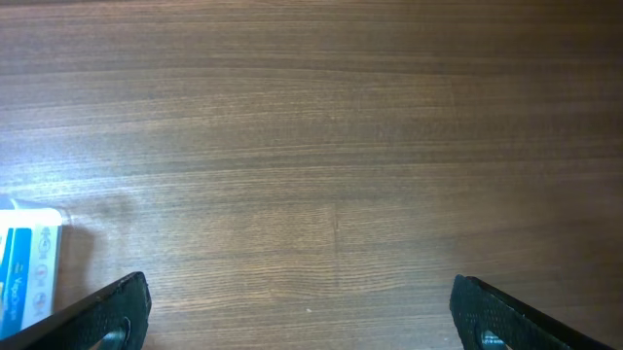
the surface at (384,129) depth from viewpoint: 390 mm
true distance the surface at (421,150) to the surface at (315,188): 140 mm
the surface at (553,35) z distance from camera: 435 mm
